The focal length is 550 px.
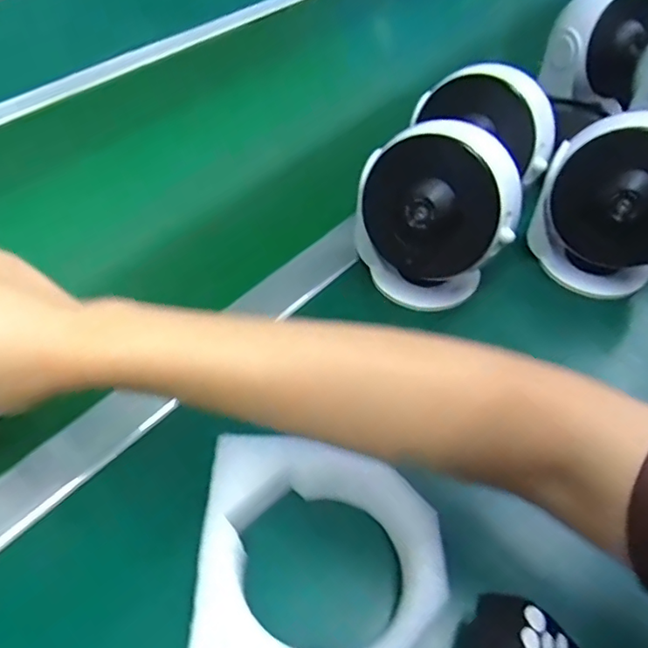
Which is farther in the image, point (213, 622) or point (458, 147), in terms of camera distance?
point (458, 147)

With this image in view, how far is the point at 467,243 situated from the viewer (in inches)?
14.28

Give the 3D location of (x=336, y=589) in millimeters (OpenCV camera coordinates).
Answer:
(7, 142, 295)

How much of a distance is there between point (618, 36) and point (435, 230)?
35.1 cm

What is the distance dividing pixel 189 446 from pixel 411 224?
0.207 meters

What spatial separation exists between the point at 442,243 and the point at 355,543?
0.196m

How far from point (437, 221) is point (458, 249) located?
0.077 feet

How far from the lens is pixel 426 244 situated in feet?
1.240

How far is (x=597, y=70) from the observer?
1.931 feet

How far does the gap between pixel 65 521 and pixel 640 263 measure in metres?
0.435

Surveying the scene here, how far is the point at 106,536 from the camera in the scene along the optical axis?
33.8 centimetres

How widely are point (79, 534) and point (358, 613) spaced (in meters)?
0.174

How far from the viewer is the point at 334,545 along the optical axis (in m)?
0.309

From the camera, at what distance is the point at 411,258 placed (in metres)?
0.397

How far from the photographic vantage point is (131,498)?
347 millimetres

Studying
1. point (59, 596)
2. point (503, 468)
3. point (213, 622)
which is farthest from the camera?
point (59, 596)

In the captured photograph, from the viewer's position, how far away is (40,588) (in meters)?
0.316

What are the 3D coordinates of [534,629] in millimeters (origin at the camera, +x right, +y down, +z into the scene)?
(93, 134, 244)

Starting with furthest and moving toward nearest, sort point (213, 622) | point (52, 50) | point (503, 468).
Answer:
point (52, 50) > point (213, 622) > point (503, 468)

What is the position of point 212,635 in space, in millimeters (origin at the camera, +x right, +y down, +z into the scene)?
(-50, 139, 248)

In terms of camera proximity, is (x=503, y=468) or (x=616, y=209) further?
(x=616, y=209)

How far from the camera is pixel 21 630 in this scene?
304 millimetres

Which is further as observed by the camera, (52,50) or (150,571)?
(52,50)
